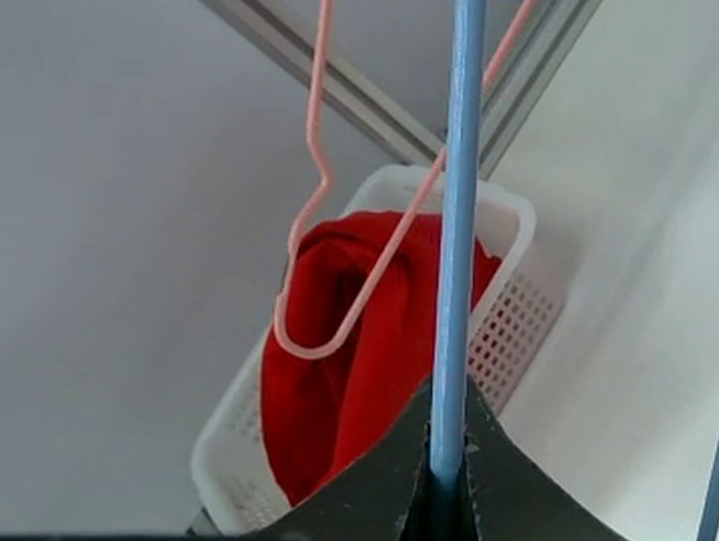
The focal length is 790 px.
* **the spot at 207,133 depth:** 79.7 centimeters.
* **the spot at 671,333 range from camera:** 54.9 centimeters.
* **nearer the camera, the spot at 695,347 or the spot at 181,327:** The spot at 695,347.
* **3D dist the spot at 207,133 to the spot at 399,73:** 22.9 centimeters.
